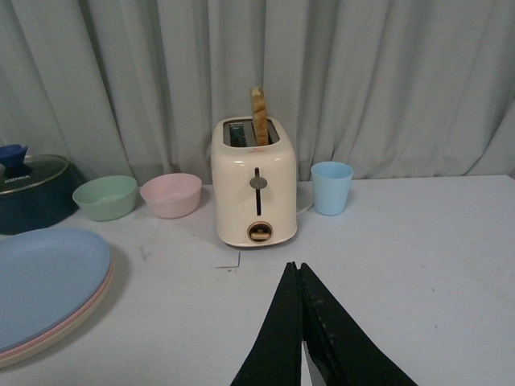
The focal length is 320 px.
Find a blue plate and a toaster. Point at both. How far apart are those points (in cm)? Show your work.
Blue plate: at (52, 268), depth ≈ 48.9 cm
Toaster: at (254, 177), depth ≈ 45.4 cm
Offset across the image ≈ 34.1 cm
Depth offset = 48.9 − 45.4 = 3.5 cm
Distance = √(offset across the image² + depth offset²) = √(34.1² + 3.5²) = 34.3 cm
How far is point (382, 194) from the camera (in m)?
0.669
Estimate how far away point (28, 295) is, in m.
0.444
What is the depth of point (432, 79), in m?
0.595
